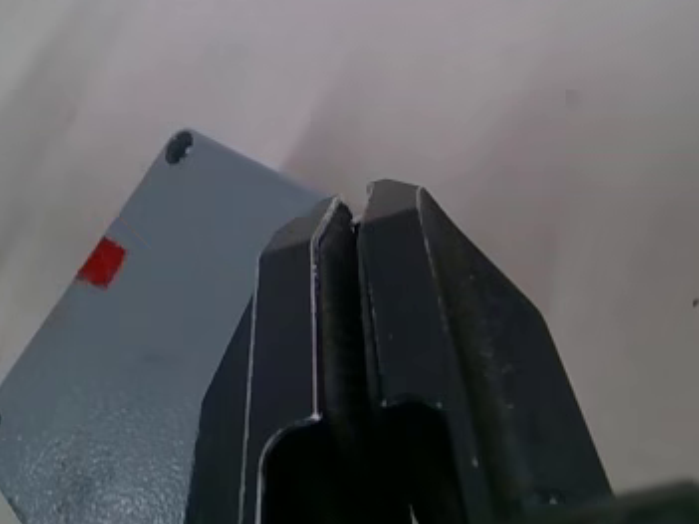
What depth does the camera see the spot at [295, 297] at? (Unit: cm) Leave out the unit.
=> 7.4
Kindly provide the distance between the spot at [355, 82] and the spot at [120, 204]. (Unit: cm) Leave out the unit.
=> 7.4
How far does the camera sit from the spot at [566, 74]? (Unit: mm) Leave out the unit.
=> 185
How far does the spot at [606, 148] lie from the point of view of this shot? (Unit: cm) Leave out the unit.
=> 17.2
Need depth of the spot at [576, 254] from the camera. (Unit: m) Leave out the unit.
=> 0.162
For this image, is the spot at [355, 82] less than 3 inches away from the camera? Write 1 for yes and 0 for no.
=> 0
